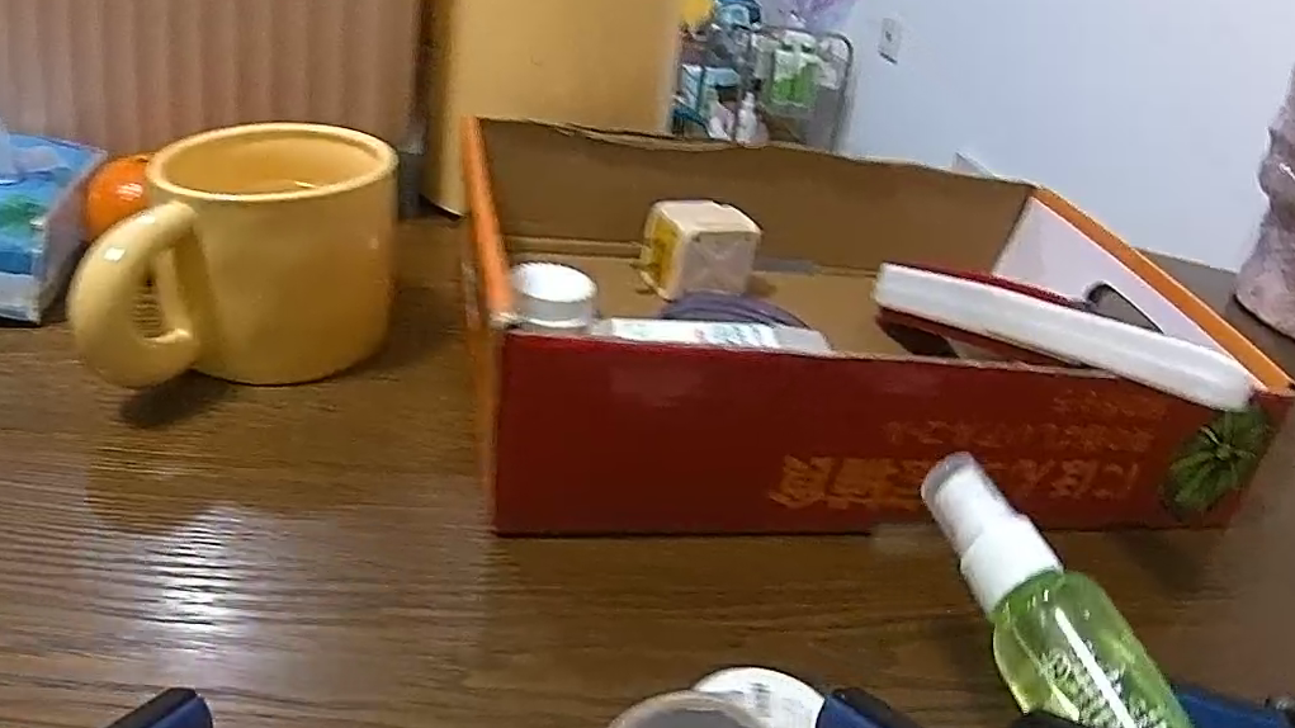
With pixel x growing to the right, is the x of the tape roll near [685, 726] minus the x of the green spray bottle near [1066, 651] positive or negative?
negative
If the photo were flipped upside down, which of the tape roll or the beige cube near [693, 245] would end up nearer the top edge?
the tape roll
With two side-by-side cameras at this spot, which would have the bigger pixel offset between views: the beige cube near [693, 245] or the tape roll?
the tape roll
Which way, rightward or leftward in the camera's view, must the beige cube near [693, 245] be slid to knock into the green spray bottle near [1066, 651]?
rightward
